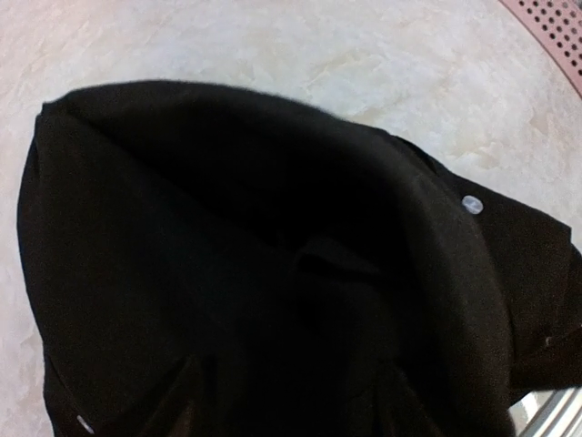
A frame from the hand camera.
The point at (213, 241) vs the point at (110, 312): how much deeper into the scene is the first?
1) 5.1 centimeters
2) 2.9 centimeters
-> 2
how far away is the point at (230, 346) from the camera in this shot
1) 12.1 centimeters
2) 8.0 centimeters
-> 1
What is the Euclidean distance between the point at (55, 345) and the point at (230, 346)?
1) 13.8 centimeters
2) 4.5 centimeters
3) 7.9 centimeters
-> 3
